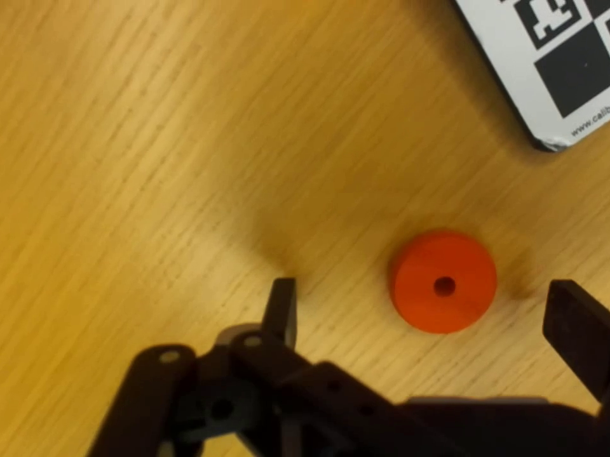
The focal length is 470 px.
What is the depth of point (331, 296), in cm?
16.8
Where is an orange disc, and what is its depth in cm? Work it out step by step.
Location: (444, 271)
Endpoints: (391, 282), (496, 282)
Span in pixels = 496 - 391 = 105 px
True span ~ 3.5 cm
Distance from the camera = focal length * true span / span in pixels = 470 * 3.5 / 105 = 15.7 cm
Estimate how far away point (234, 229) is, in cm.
16.1
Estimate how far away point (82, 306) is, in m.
0.169
